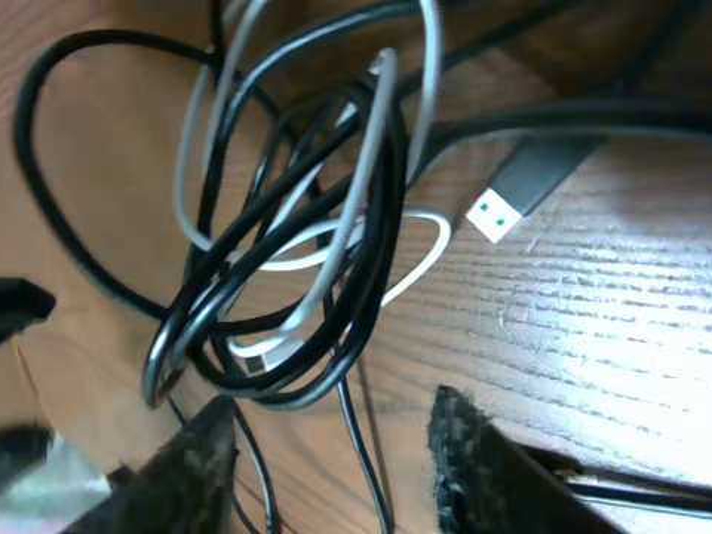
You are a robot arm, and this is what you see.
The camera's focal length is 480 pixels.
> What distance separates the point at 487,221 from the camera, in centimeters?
14 centimeters.
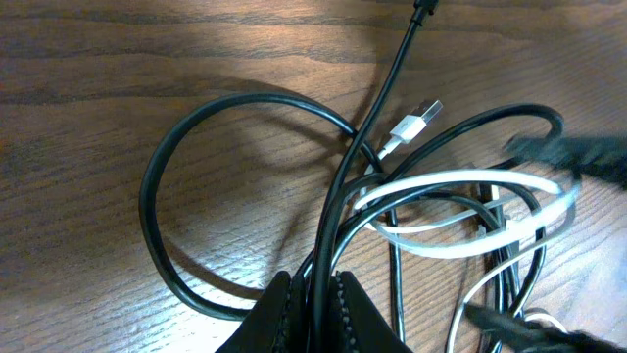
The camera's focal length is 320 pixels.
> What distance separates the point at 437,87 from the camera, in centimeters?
18 centimeters.
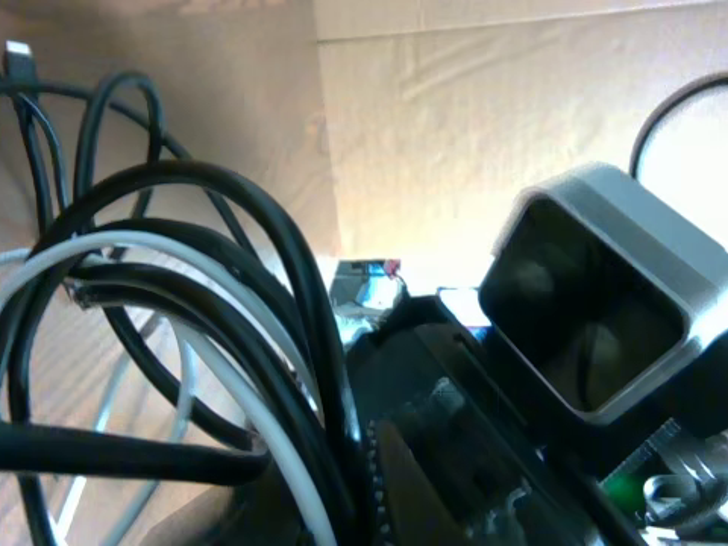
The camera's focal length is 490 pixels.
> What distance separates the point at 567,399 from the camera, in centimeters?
11 centimeters.
